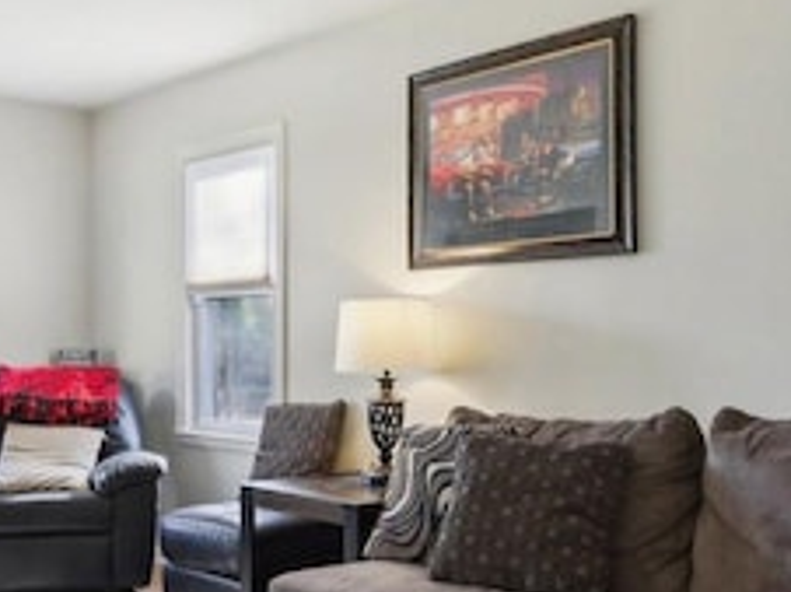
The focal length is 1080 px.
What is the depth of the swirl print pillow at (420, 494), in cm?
313.7
